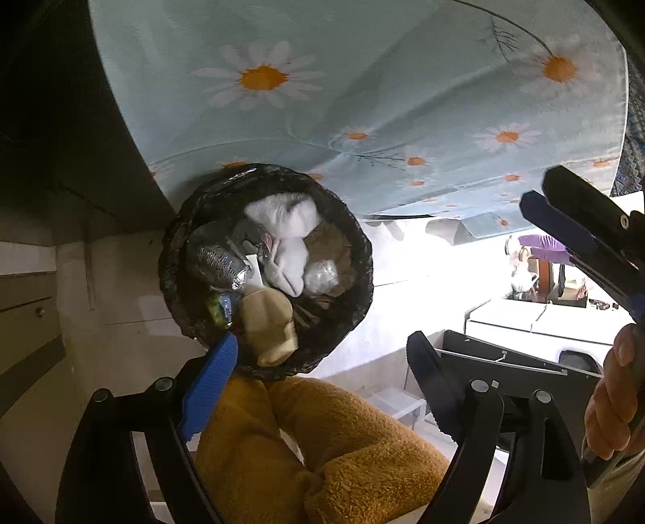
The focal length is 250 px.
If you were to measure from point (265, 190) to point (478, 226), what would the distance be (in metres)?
0.656

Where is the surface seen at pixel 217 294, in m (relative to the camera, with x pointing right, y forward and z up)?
(-0.136, 0.297, -0.032)

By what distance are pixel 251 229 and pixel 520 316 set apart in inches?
62.66

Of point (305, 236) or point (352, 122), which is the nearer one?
point (352, 122)

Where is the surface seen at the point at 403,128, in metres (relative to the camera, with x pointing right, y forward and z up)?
(0.060, 0.160, 0.106)

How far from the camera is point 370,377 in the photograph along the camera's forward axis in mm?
1031

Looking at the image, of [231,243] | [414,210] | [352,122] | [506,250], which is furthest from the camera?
[506,250]

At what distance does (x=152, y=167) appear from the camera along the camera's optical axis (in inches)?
5.95

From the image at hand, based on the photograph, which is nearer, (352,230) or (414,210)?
(352,230)

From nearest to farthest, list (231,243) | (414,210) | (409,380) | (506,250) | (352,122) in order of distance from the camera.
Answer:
(352,122) → (231,243) → (414,210) → (409,380) → (506,250)

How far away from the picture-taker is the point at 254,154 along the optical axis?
0.211 m

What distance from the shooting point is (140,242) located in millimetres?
601

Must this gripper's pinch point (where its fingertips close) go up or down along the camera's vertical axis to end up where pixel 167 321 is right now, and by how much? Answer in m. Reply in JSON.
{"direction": "down", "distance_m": 0.125}

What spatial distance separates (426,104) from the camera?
12.1 centimetres

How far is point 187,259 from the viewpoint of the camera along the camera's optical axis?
10.29 inches

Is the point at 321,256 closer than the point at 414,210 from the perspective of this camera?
Yes

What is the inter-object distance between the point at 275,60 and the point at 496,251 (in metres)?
2.030

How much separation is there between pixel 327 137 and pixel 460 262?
1416mm

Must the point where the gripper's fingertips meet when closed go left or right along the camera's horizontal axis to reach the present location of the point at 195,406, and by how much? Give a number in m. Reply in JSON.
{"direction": "left", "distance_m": 0.045}

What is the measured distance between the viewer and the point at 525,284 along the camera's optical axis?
185.4 centimetres

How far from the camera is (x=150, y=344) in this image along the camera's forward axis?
0.623 metres

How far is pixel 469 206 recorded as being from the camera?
449 millimetres

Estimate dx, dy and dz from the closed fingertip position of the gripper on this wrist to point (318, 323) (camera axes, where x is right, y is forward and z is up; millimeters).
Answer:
(-7, 214, -40)

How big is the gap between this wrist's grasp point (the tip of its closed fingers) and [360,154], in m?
0.173

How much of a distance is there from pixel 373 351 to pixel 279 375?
0.842 metres

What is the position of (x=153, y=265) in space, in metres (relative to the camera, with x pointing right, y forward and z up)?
(-0.515, 0.627, 0.012)

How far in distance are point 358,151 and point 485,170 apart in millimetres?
152
